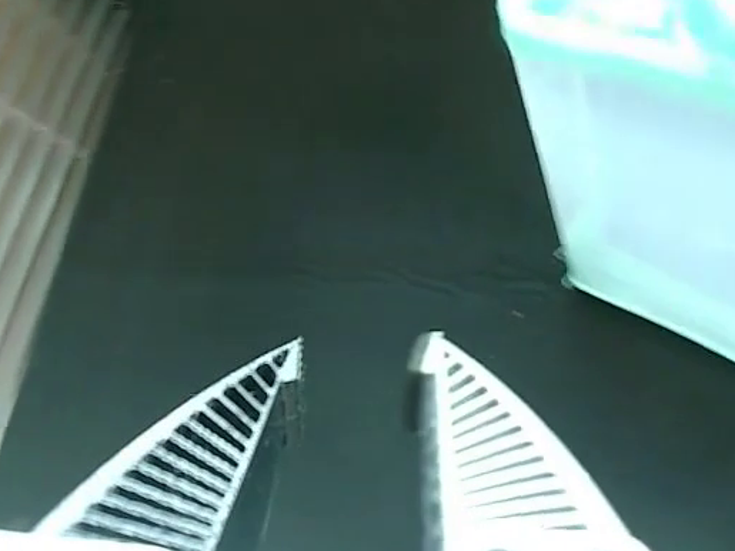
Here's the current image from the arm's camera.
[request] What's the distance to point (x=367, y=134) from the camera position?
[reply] 0.428 metres
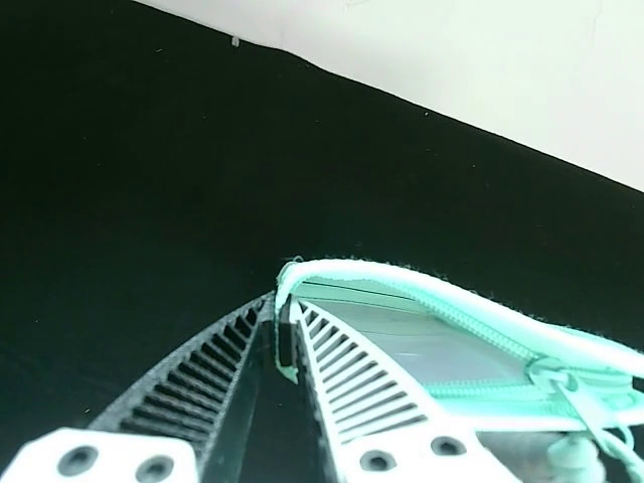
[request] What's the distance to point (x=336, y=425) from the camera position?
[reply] 0.086 metres
